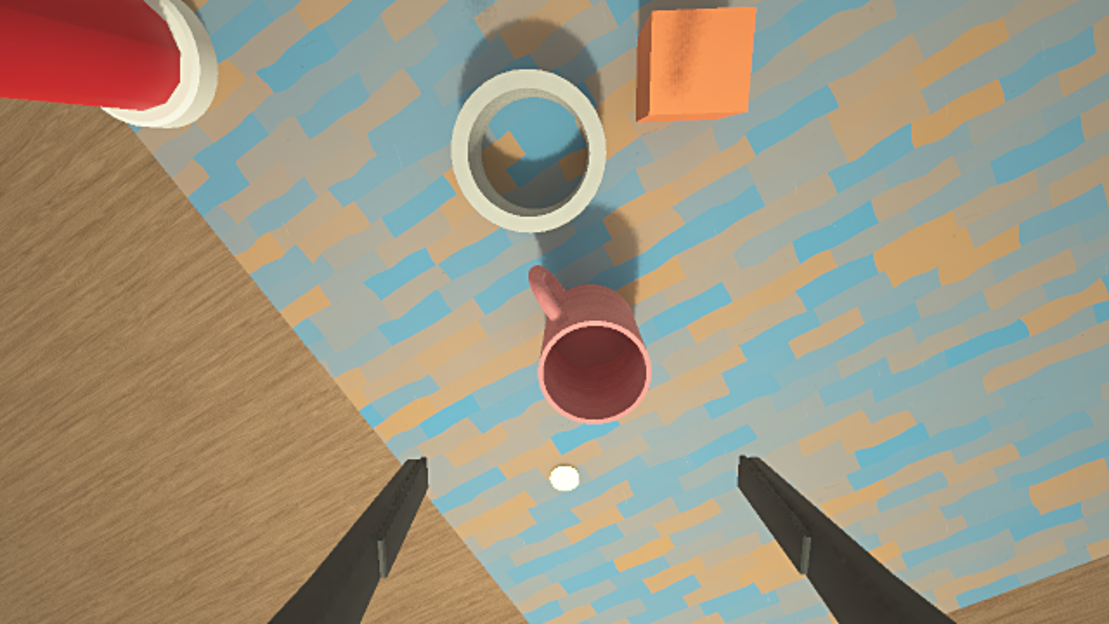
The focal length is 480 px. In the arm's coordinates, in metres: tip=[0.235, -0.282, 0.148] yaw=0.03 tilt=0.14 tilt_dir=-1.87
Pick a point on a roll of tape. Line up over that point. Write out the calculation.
Roll of tape: pixel (473, 139)
Spot straight below the gripper: (577, 282)
Gap right in the picture ≈ -0.068 m
Gap up in the picture ≈ 0.103 m
Picture right, in the arm's axes = (cos(yaw), sin(yaw)) = (cos(0.03), sin(0.03)) = (1.000, 0.030)
Picture up, in the arm's axes = (-sin(yaw), cos(yaw)) = (-0.030, 1.000)
Move = gap right * picture right + gap up * picture up = -0.068 * (1.000, 0.030) + 0.103 * (-0.030, 1.000) = (-0.071, 0.101) m
New position = tip + move = (0.235, -0.282) + (-0.071, 0.101) = (0.164, -0.181) m
Distance to move = sqrt((-0.071)^2 + 0.101^2) = 0.123 m
Lined up to begin with (within 0.02 m)? 0.123 >= 0.02, so no
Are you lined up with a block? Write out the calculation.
Block: pixel (693, 65)
Spot straight below the gripper: (577, 282)
Gap right in the picture ≈ 0.062 m
Gap up in the picture ≈ 0.140 m
Picture right, in the arm's axes = (cos(yaw), sin(yaw)) = (cos(0.03), sin(0.03)) = (1.000, 0.030)
Picture up, in the arm's axes = (-sin(yaw), cos(yaw)) = (-0.030, 1.000)
Move = gap right * picture right + gap up * picture up = 0.062 * (1.000, 0.030) + 0.140 * (-0.030, 1.000) = (0.058, 0.142) m
New position = tip + move = (0.235, -0.282) + (0.058, 0.142) = (0.293, -0.140) m
Distance to move = sqrt(0.058^2 + 0.142^2) = 0.153 m
Lined up (within 0.02 m)? 0.153 >= 0.02, so no
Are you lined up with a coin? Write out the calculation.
Coin: pixel (564, 477)
Spot straight below the gripper: (577, 282)
Gap right in the picture ≈ -0.009 m
Gap up in the picture ≈ -0.177 m
Picture right, in the arm's axes = (cos(yaw), sin(yaw)) = (cos(0.03), sin(0.03)) = (1.000, 0.030)
Picture up, in the arm's axes = (-sin(yaw), cos(yaw)) = (-0.030, 1.000)
Move = gap right * picture right + gap up * picture up = -0.009 * (1.000, 0.030) + (-0.177) * (-0.030, 1.000) = (-0.004, -0.177) m
New position = tip + move = (0.235, -0.282) + (-0.004, -0.177) = (0.231, -0.459) m
Distance to move = sqrt((-0.004)^2 + (-0.177)^2) = 0.177 m
Lined up (within 0.02 m)? 0.177 >= 0.02, so no
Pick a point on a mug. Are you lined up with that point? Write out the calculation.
Mug: pixel (590, 356)
Spot straight below the gripper: (577, 282)
Gap right in the picture ≈ 0.011 m
Gap up in the picture ≈ -0.060 m
Picture right, in the arm's axes = (cos(yaw), sin(yaw)) = (cos(0.03), sin(0.03)) = (1.000, 0.030)
Picture up, in the arm's axes = (-sin(yaw), cos(yaw)) = (-0.030, 1.000)
Move = gap right * picture right + gap up * picture up = 0.011 * (1.000, 0.030) + (-0.060) * (-0.030, 1.000) = (0.013, -0.060) m
New position = tip + move = (0.235, -0.282) + (0.013, -0.060) = (0.248, -0.342) m
Distance to move = sqrt(0.013^2 + (-0.060)^2) = 0.061 m
Lined up (within 0.02 m)? 0.061 >= 0.02, so no
